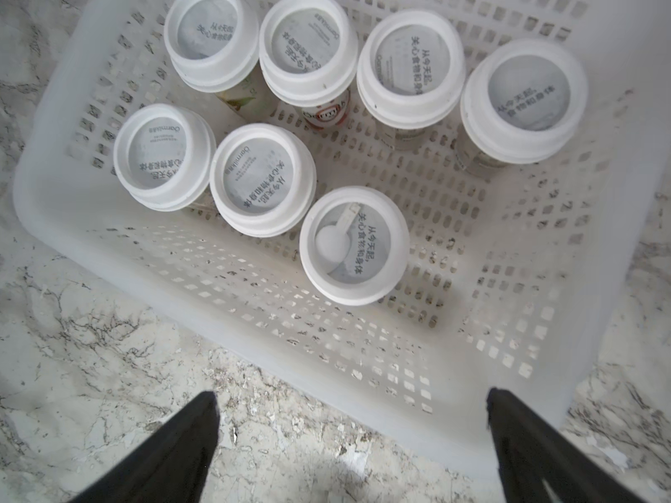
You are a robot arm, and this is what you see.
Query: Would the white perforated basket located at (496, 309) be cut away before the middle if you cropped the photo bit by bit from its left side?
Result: No.
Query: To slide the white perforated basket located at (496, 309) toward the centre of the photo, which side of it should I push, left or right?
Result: Right.
